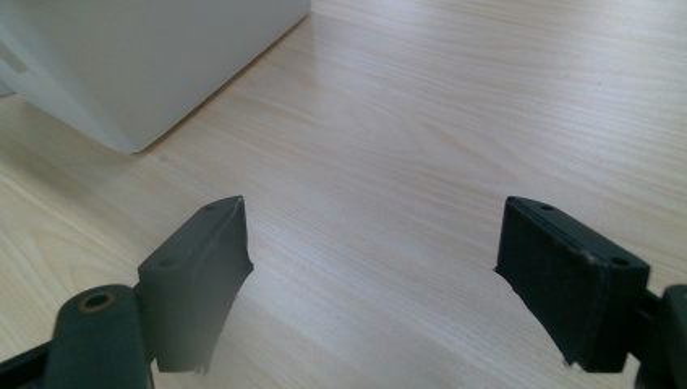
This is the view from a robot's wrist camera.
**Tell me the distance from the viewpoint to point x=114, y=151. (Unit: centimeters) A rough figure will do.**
25 centimeters.

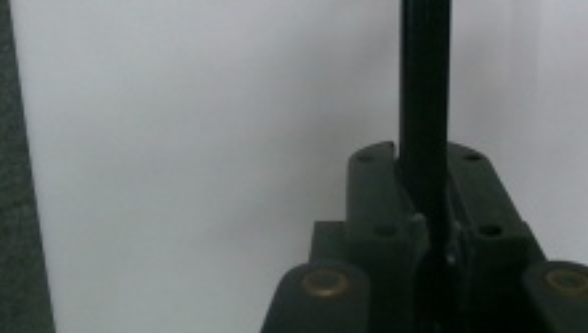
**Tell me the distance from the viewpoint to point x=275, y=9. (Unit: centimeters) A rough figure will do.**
17 centimeters.

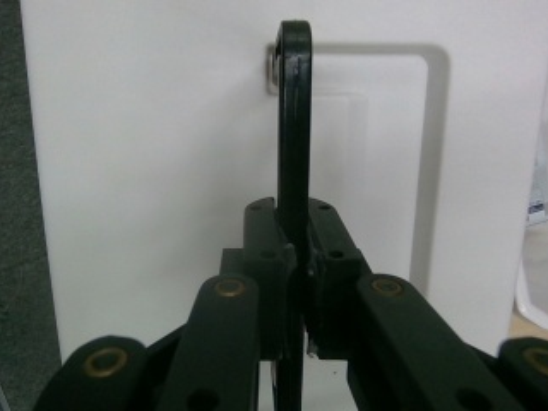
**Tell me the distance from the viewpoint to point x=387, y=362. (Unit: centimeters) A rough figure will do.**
6 centimeters.

